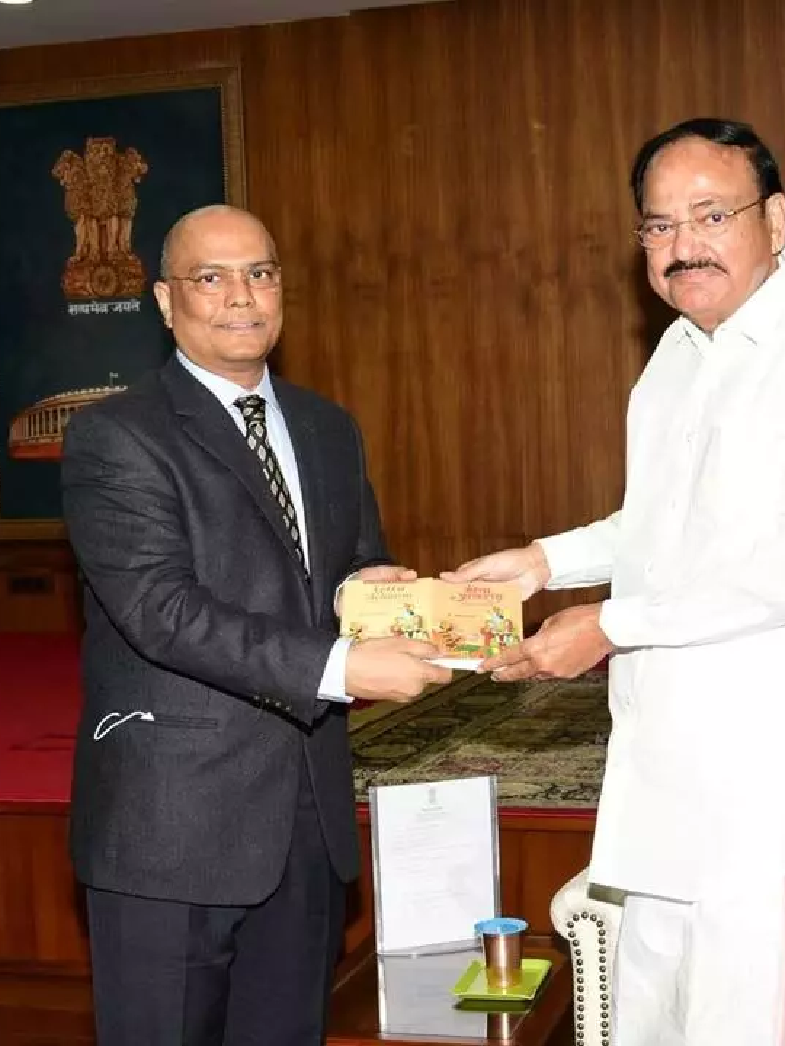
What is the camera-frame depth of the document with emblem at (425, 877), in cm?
287.7
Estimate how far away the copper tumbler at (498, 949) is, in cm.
270.3
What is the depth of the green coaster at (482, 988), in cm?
271.1
